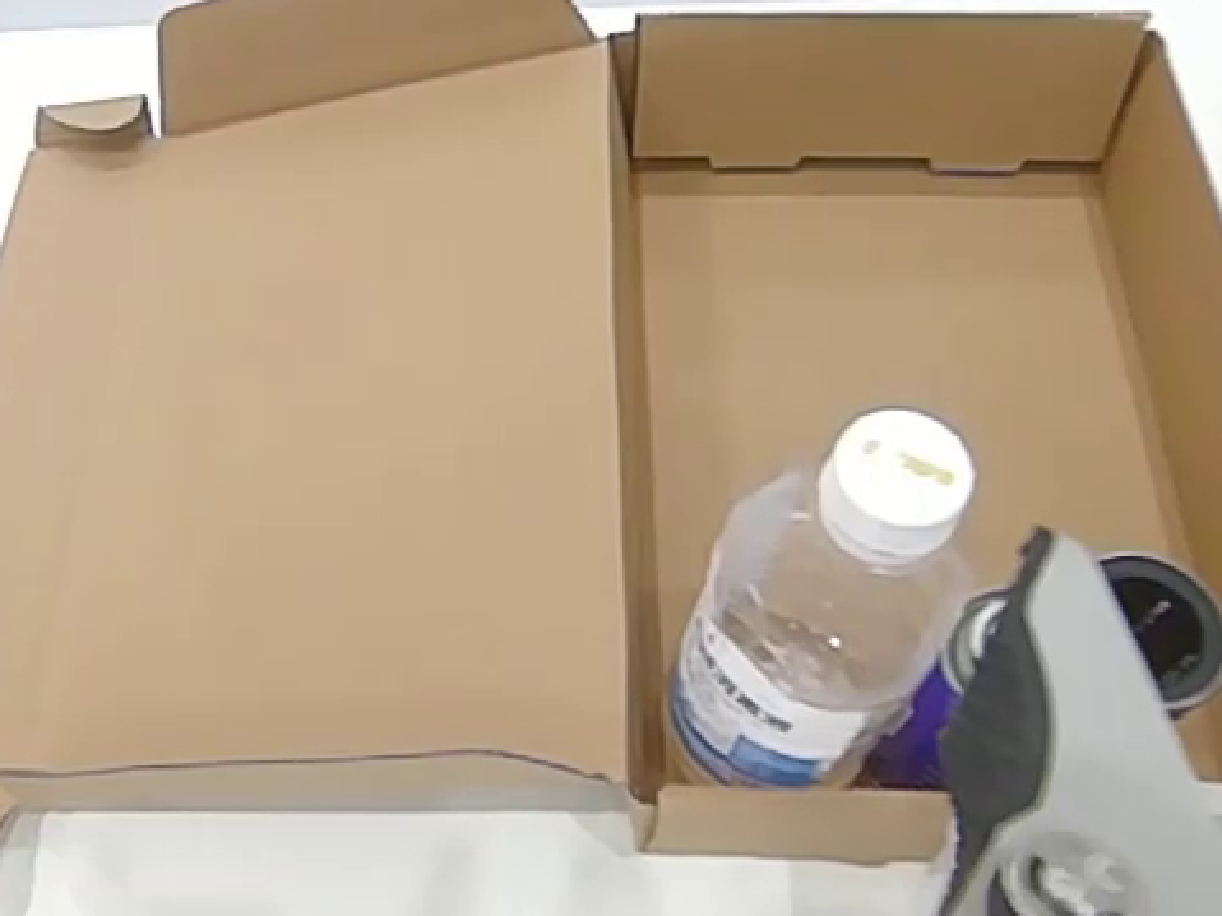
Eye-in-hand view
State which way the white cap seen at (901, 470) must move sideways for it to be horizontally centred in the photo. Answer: left
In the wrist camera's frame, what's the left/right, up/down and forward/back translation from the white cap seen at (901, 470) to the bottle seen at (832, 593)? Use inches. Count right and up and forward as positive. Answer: (-0.3, -1.1, 1.0)
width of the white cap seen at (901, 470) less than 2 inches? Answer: Yes
